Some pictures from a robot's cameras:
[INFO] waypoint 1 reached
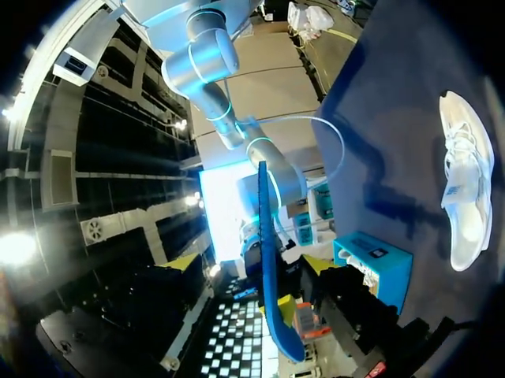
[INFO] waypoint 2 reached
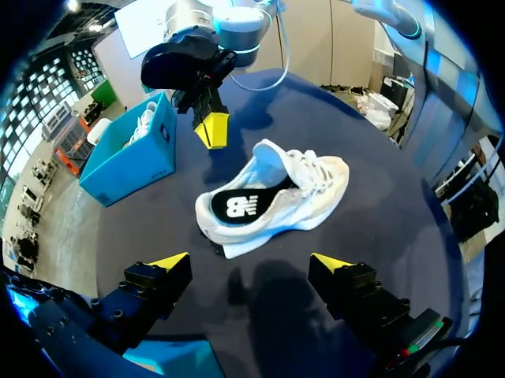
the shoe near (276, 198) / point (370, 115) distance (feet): 7.1
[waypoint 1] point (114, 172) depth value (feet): 11.1
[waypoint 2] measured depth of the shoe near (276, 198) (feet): 0.7
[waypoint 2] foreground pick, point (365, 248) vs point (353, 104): point (365, 248)
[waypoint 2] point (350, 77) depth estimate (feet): 6.1
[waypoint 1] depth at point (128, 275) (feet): 10.2
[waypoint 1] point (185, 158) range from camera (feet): 21.5
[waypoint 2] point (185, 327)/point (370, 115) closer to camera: point (185, 327)
